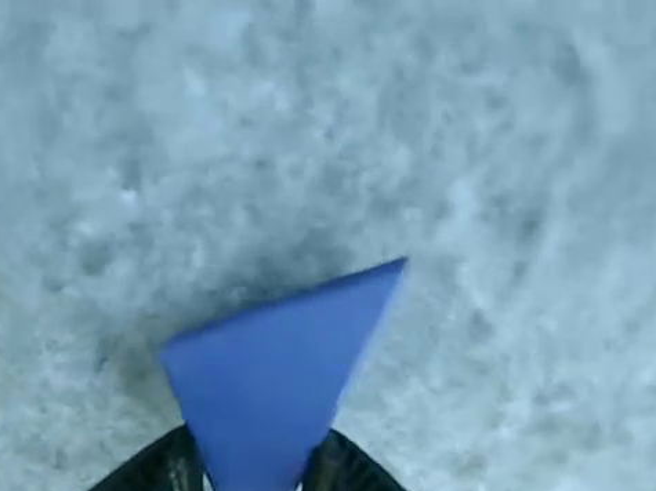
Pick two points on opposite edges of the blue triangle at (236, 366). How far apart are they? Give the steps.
Actual size ≈ 3.2 cm
Edge pixels: (178, 335), (332, 418)
Size in pixels = √((332 - 178)² + (418 - 335)²) = 175 px
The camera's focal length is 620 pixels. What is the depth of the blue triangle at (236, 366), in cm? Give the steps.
Depth = focal length · actual size / size in pixels = 620 · 3.2 / 175 = 11.3 cm
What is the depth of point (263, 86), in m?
0.10
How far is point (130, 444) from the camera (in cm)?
13.6
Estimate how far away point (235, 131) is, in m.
0.11
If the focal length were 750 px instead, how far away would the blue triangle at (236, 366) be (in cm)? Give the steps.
Depth = focal length · actual size / size in pixels = 750 · 3.2 / 175 = 13.7 cm
